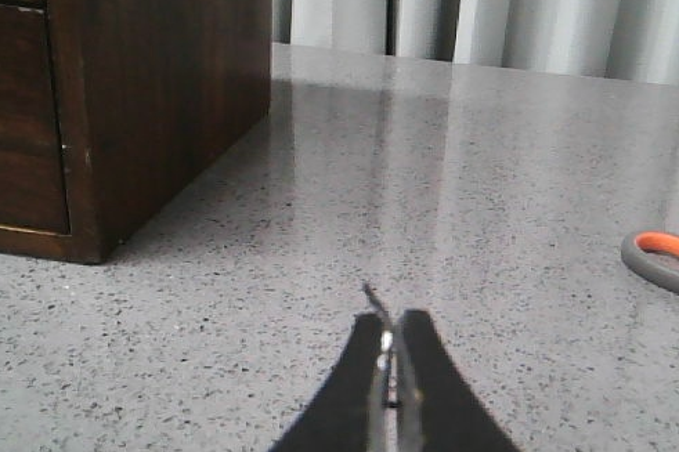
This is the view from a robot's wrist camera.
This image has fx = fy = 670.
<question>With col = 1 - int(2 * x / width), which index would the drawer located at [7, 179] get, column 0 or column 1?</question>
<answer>column 1</answer>
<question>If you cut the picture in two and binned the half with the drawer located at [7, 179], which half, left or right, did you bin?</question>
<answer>left</answer>
